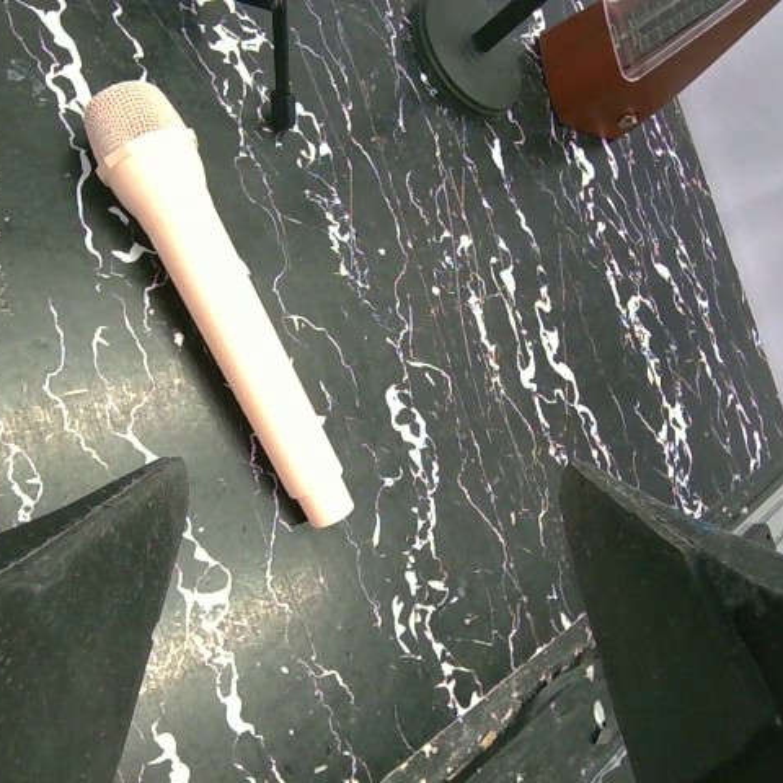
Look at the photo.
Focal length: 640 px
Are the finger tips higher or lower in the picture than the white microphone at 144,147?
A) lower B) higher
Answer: A) lower
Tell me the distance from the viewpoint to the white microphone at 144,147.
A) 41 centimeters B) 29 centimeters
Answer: B) 29 centimeters
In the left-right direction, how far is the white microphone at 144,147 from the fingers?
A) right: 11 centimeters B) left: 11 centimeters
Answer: B) left: 11 centimeters
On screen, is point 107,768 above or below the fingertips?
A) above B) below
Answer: B) below
